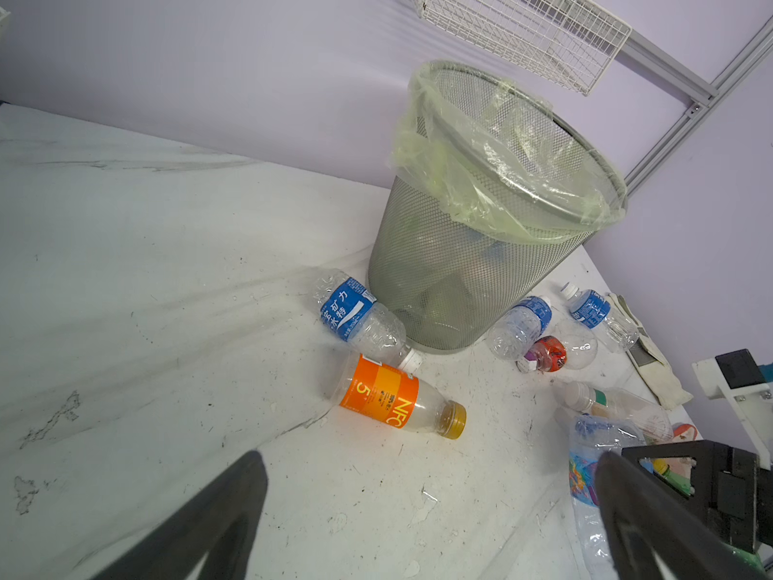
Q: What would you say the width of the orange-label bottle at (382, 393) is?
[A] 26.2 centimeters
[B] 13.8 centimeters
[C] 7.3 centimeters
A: C
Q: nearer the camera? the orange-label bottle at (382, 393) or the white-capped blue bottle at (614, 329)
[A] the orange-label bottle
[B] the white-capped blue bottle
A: A
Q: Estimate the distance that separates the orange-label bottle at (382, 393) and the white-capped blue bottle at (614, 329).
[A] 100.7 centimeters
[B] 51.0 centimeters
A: B
